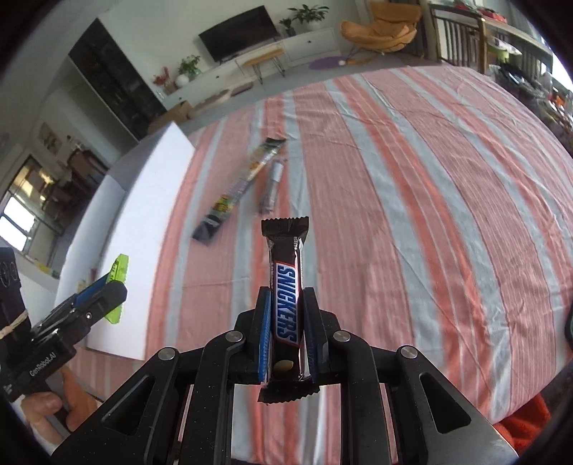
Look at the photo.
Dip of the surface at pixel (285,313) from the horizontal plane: 18 degrees
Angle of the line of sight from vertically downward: 38 degrees
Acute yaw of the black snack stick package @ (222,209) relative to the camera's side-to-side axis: 57 degrees
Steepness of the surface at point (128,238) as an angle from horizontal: 87 degrees
